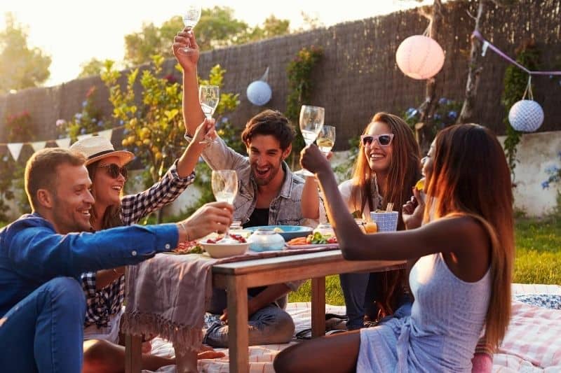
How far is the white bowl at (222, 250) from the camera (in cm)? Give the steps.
Opposite edges: (201, 246), (248, 246)
Actual span: about 17.9 cm
Apparent span = 248 - 201 = 47 px
Focal length: about 710 px
Distance from the camera = focal length * actual span / apparent span = 710 * 17.9 / 47 = 270.4 cm
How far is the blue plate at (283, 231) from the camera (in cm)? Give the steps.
Opposite edges: (243, 229), (313, 229)
Actual span: about 32.3 cm
Apparent span = 313 - 243 = 70 px
Distance from the camera = focal length * actual span / apparent span = 710 * 32.3 / 70 = 327.6 cm
